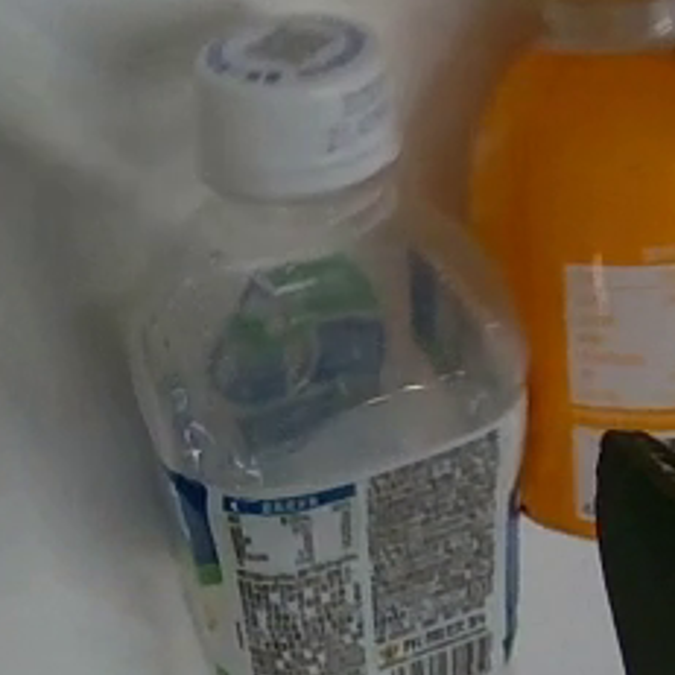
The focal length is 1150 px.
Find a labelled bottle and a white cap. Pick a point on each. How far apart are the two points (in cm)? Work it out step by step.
Labelled bottle: at (328, 357), depth ≈ 17.9 cm
White cap: at (296, 106), depth ≈ 16.6 cm
Gap in the image plane ≈ 3.7 cm
Depth gap = 17.9 - 16.6 = 1.3 cm
Total distance = sqrt(gap in the image plane^2 + depth gap^2) = sqrt(3.7^2 + 1.3^2) = 3.9 cm
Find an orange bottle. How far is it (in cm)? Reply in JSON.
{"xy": [647, 150], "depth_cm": 18.8}
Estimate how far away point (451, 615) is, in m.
0.212
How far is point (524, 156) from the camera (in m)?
0.197
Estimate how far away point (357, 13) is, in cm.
20.9
